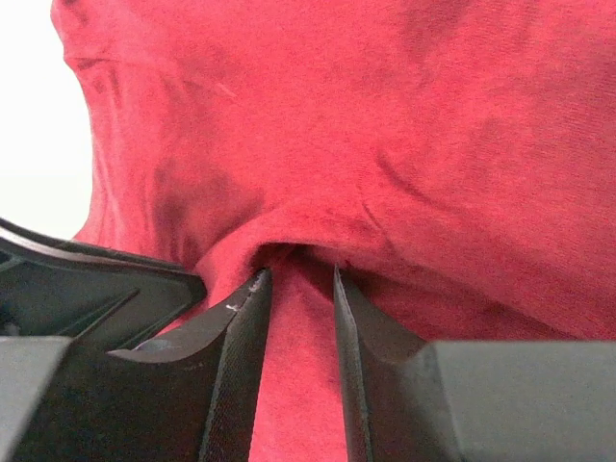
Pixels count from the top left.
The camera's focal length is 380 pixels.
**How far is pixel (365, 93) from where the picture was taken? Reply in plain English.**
Pixel (365, 93) sits 5.1 inches from the camera.

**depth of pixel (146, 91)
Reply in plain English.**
Pixel (146, 91) lies at roughly 7.6 inches from the camera.

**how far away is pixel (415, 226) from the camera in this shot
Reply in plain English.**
Pixel (415, 226) is at a depth of 4.8 inches.

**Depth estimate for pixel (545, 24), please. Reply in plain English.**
The z-distance from the camera to pixel (545, 24) is 3.9 inches.

